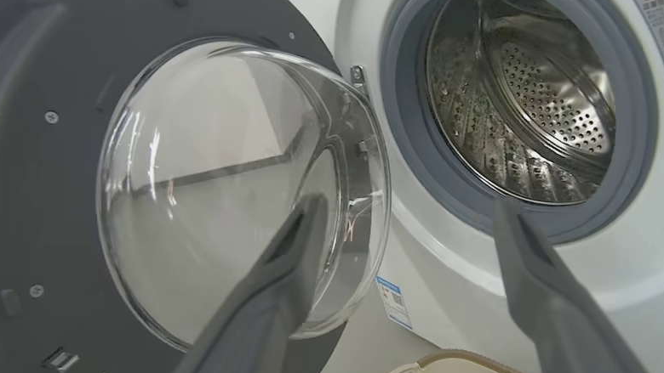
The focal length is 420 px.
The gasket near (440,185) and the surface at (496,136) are 12 centimetres apart.
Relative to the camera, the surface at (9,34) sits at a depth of 25 centimetres.
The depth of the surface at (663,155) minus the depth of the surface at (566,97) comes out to -29 centimetres.
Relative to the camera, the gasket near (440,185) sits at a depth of 54 centimetres.
